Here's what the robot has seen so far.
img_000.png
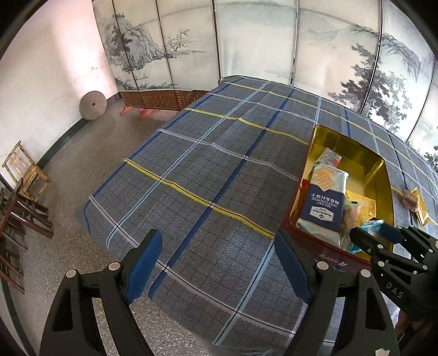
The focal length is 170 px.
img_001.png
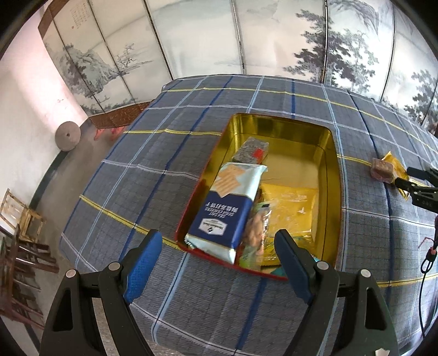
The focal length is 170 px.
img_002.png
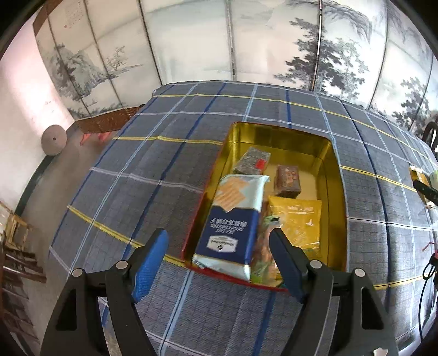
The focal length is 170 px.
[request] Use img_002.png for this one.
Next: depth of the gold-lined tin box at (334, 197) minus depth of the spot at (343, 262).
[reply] 6.7cm
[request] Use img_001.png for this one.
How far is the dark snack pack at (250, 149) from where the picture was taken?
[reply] 24.7cm
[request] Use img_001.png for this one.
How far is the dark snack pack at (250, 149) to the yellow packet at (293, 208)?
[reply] 11.4cm
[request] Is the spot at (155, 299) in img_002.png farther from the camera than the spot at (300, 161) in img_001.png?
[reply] no
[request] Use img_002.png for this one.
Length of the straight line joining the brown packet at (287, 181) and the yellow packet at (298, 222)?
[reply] 7.0cm
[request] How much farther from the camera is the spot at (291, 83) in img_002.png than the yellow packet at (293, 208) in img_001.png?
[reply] 61.2cm
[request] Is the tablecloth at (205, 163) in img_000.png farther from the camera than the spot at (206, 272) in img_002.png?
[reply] yes
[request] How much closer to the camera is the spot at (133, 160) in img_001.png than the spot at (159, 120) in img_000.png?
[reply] 125.4cm
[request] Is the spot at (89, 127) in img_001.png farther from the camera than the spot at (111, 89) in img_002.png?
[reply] yes
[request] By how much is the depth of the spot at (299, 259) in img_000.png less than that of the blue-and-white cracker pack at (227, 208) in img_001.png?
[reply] 10.3cm
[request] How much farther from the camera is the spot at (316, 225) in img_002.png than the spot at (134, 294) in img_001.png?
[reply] 10.3cm
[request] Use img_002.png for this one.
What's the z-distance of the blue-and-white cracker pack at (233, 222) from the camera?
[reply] 16.8cm
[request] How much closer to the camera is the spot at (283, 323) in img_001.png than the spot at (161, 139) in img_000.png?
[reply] 20.4cm
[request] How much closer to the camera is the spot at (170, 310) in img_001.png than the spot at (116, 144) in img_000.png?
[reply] 128.0cm
